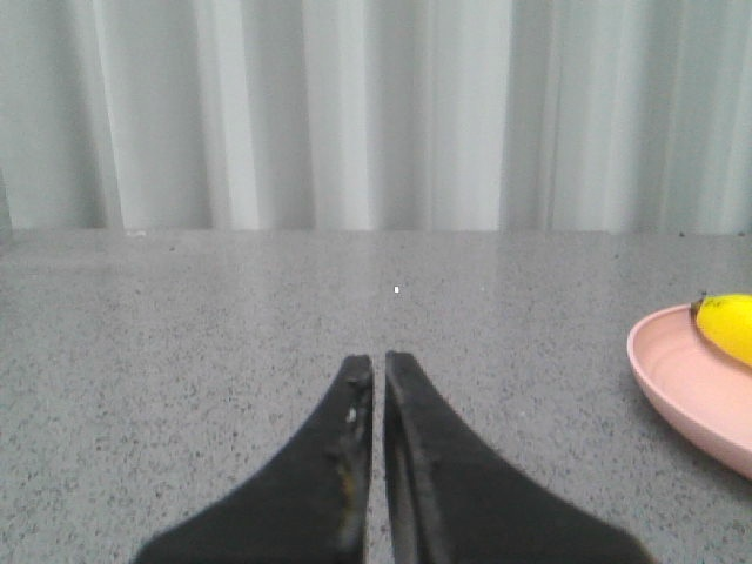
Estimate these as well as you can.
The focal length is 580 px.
### Looking at this frame, should the TCP go left to align with the plate @ (690, 381)?
no

### the banana @ (722, 316) less than 23 cm from the end effector fingertips
no

### how much further forward from the fingertips to the plate @ (690, 381)
Use cm. A rough figure will do.
19 cm from the fingertips.

